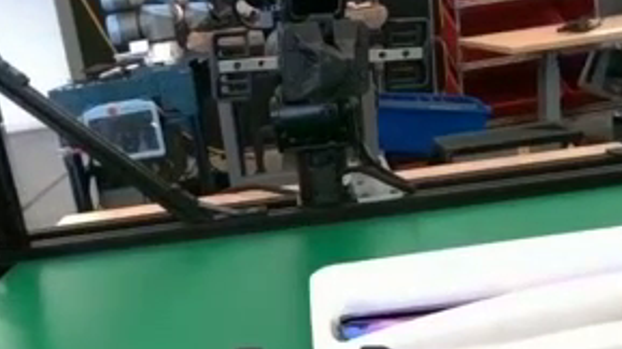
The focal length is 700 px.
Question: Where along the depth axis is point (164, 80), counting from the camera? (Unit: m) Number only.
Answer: 2.791

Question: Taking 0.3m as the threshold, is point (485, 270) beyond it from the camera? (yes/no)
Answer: yes

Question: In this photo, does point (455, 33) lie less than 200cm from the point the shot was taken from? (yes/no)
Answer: no

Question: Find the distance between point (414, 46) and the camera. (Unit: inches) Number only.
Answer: 24.2

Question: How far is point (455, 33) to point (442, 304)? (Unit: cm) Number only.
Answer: 348.7

